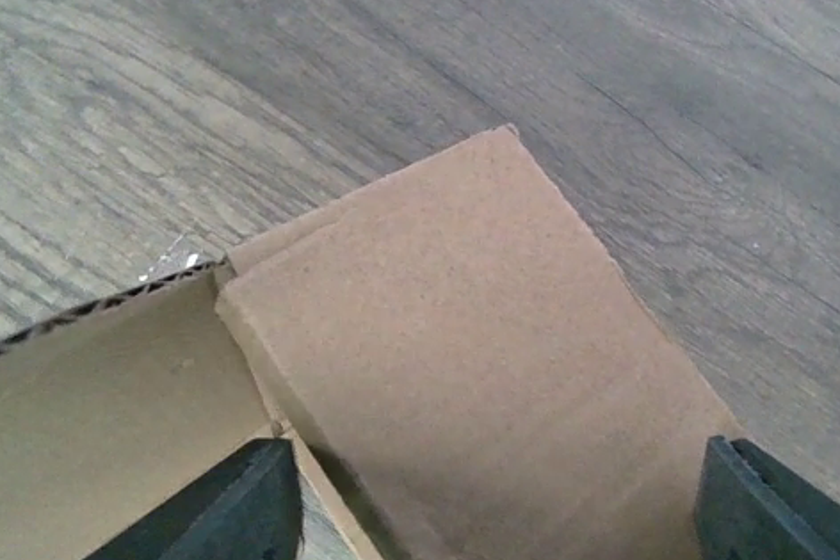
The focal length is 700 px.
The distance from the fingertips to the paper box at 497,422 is 0.9 cm.
